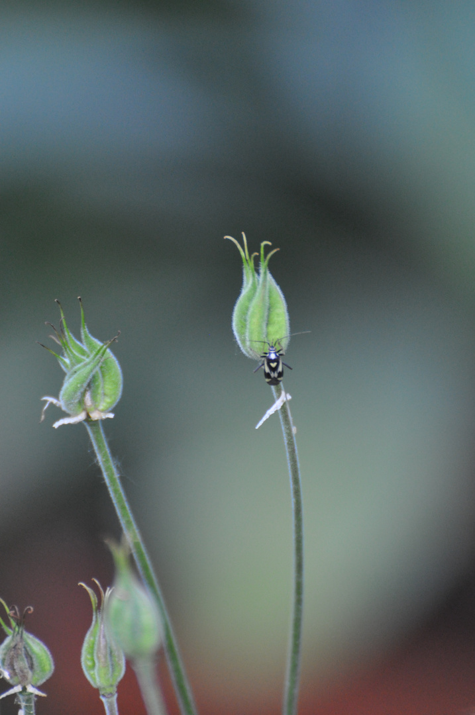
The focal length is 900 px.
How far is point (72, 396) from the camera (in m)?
0.138
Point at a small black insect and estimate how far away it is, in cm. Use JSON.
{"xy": [275, 362], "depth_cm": 14.0}
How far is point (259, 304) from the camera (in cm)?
14.7
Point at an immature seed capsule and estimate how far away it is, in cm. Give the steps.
Position in the image: (86, 375)
Edges: (79, 300), (90, 418)
Span in the image = √((90 − 79)² + (418 − 300)²) = 119 px
Real span ≈ 1.9 cm
Distance from the camera = focal length × real span / span in the image = 900 × 1.9 / 119 = 14.4 cm
